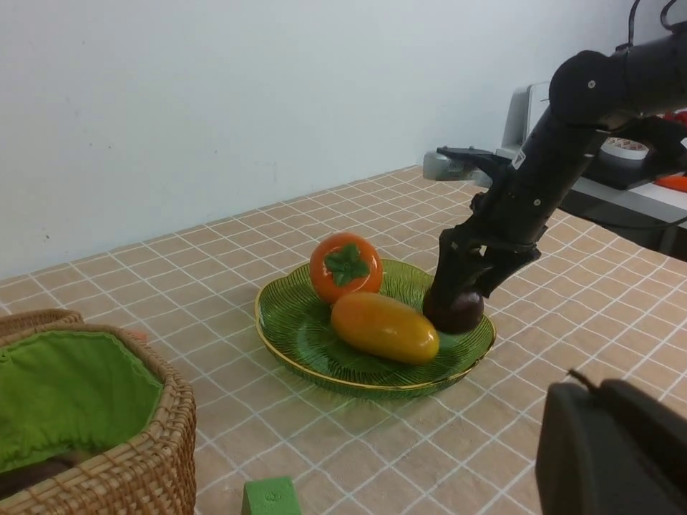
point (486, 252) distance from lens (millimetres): 606
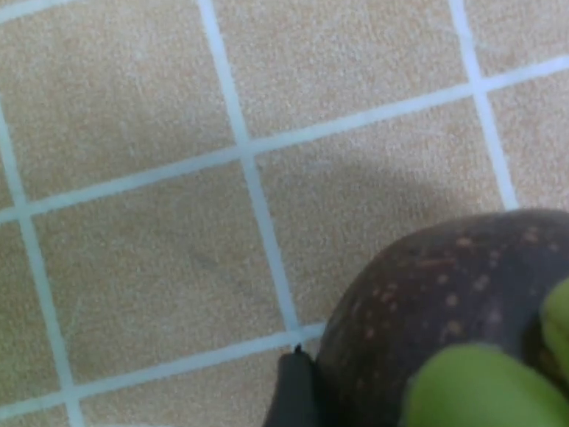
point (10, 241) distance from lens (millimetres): 145
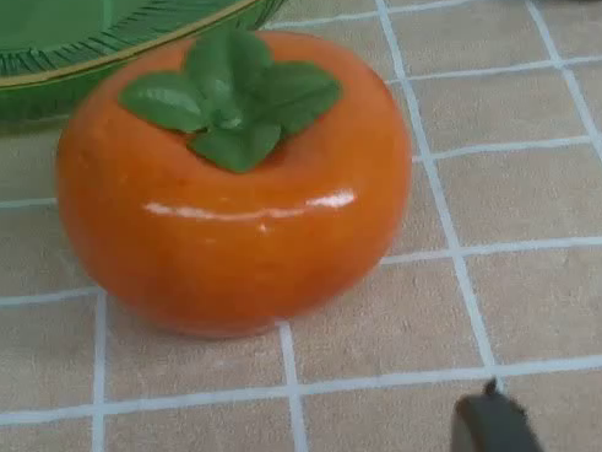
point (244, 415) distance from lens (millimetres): 267
